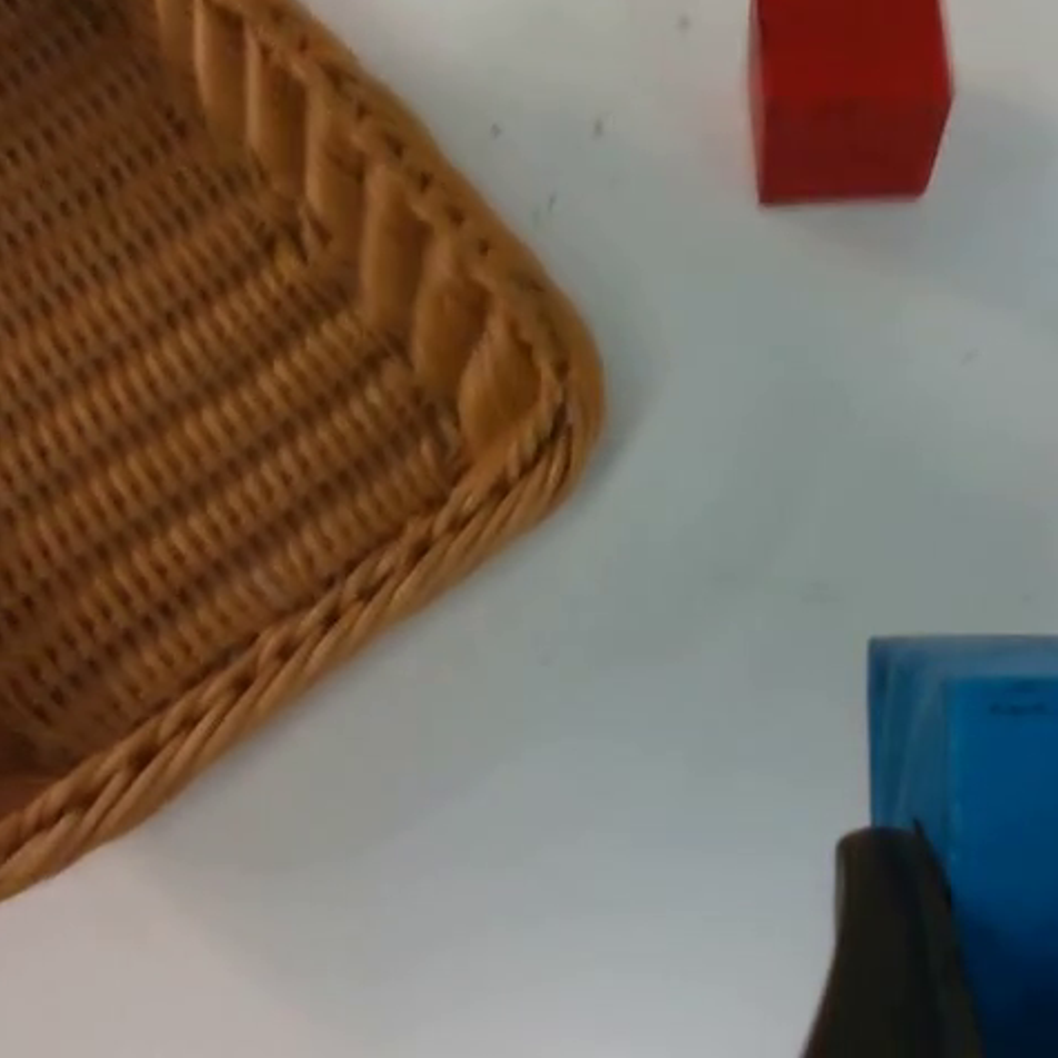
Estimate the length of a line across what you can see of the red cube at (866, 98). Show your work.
Real span: about 5.2 cm
Opposite edges: (751, 98), (952, 98)
Span in pixels = 952 - 751 = 201 px
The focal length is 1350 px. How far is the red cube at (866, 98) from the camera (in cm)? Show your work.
Distance = focal length * real span / span in pixels = 1350 * 5.2 / 201 = 34.9 cm
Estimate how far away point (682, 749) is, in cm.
34.3
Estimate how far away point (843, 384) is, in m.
0.38
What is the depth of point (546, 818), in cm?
33.8
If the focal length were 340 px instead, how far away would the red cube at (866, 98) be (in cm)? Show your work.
Distance = focal length * real span / span in pixels = 340 * 5.2 / 201 = 8.8 cm
